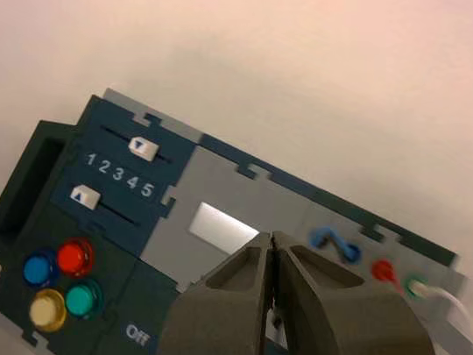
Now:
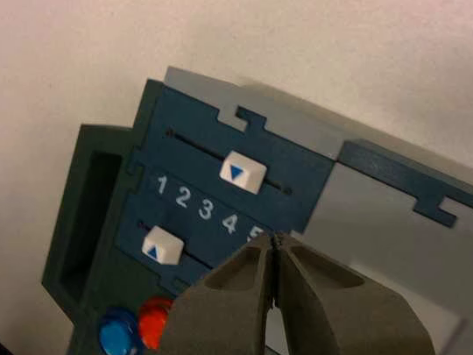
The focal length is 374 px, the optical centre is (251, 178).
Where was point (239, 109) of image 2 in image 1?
[146, 114]
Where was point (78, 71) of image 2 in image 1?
[36, 100]
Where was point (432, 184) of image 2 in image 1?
[245, 156]
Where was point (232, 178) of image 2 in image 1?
[136, 147]
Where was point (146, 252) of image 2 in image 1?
[73, 196]
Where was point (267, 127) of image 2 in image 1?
[161, 124]
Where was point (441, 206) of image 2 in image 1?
[249, 169]
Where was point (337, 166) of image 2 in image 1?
[197, 146]
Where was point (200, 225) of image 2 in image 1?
[112, 184]
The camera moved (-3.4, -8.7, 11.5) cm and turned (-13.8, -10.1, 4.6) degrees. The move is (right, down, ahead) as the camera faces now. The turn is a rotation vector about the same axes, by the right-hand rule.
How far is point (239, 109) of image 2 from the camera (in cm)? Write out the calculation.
In image 1: (146, 114)
Lens distortion: small
Without the rotation = (146, 114) rotated by (13.8, 10.1, -4.6) degrees = (201, 26)
Shift in y = 26 - 109 = -83 px
Pixels from centre = 26 - 178 = -152 px
Depth = (focal length · move down - pixels from centre · move ahead) / shift = (374 · (-8.7) - (-152) · 11.5) / (-83) = (-3253.8 - (-1748)) / (-83) = -1505.8 / (-83) = 18.1 cm
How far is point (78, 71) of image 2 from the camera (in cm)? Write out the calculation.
In image 1: (36, 100)
Lens distortion: small
Without the rotation = (36, 100) rotated by (13.8, 10.1, -4.6) degrees = (96, 26)
Shift in y = 26 - 71 = -45 px
Pixels from centre = 26 - 178 = -152 px
Depth = (focal length · move down - pixels from centre · move ahead) / shift = (374 · (-8.7) - (-152) · 11.5) / (-45) = (-3253.8 - (-1748)) / (-45) = -1505.8 / (-45) = 33.5 cm
